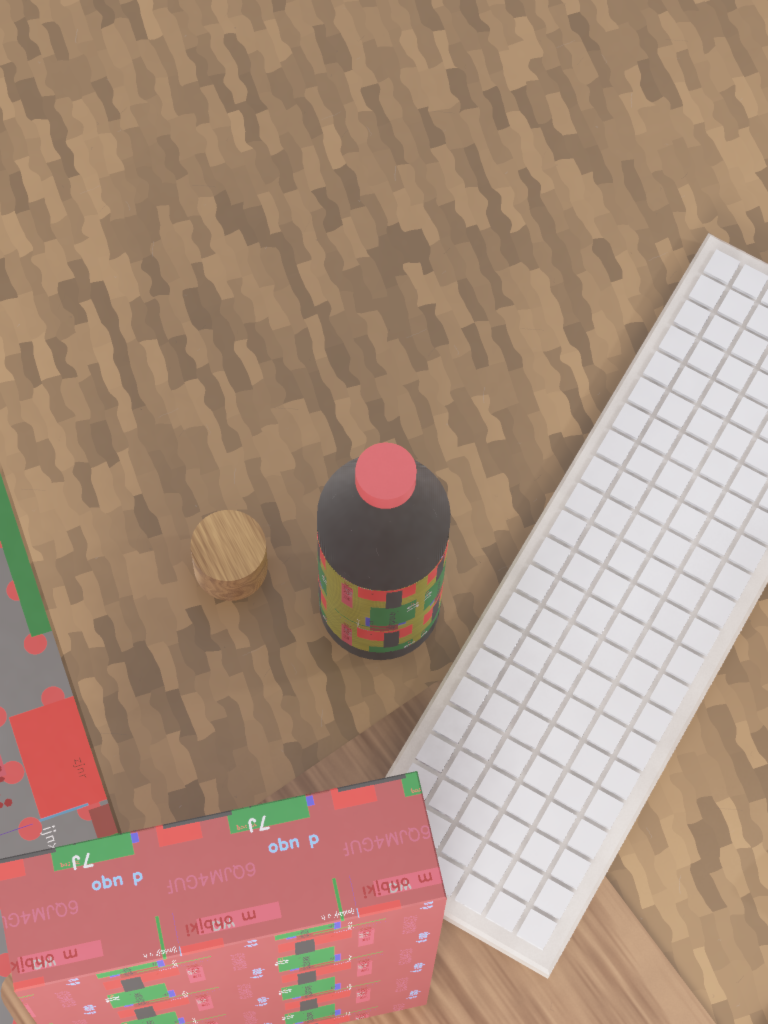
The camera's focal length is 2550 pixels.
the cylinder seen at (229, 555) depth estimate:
1.4 metres
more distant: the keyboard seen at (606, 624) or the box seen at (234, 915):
The keyboard
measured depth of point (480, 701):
1.4 metres
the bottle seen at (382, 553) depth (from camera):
1.3 metres
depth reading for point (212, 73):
1.6 metres
